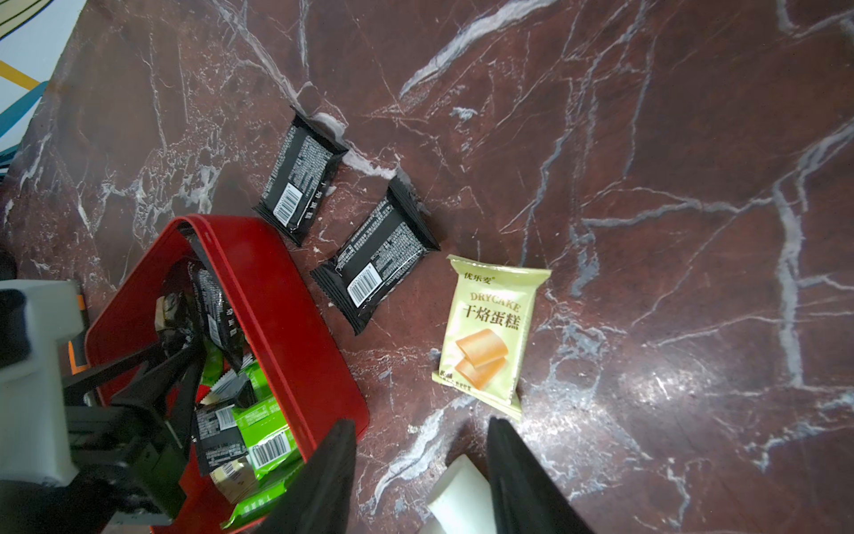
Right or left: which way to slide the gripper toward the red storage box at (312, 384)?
left

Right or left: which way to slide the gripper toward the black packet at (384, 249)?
left

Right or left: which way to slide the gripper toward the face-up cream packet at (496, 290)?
right

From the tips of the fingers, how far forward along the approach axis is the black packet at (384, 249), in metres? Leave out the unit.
0.110

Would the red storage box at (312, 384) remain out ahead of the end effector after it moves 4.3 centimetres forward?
yes

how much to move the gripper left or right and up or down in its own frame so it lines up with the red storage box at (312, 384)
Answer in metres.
0.069 to the left, 0.062 down

